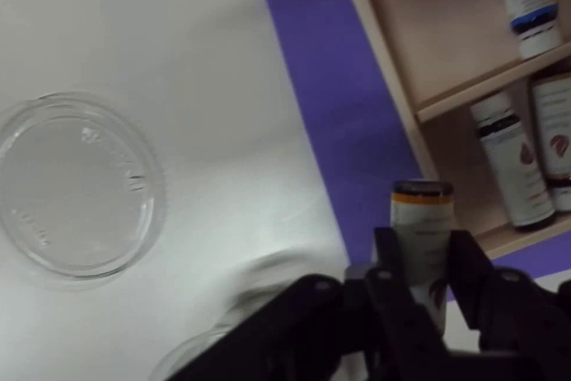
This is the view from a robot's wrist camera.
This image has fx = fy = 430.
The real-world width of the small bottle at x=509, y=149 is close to 2.4 centimetres.
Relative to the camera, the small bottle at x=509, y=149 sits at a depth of 23.8 centimetres.
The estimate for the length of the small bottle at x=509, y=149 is 7.9 centimetres.
